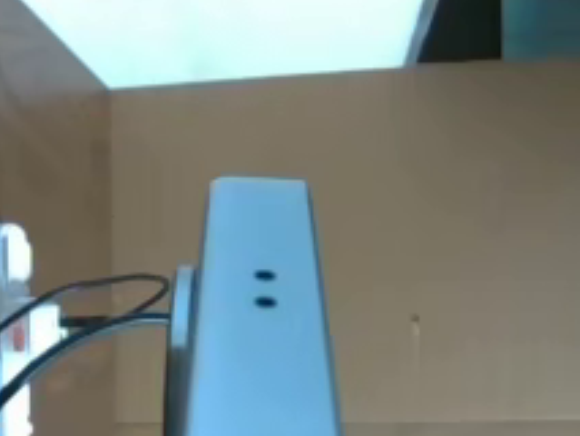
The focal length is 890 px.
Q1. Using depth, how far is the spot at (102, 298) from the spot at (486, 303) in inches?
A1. Close to 17.4 inches.

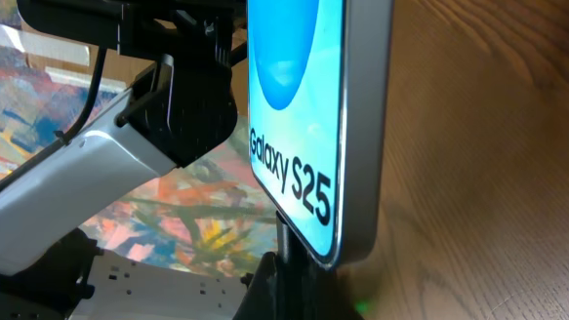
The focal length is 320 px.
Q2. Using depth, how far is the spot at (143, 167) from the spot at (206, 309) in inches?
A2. Close to 9.2 inches.

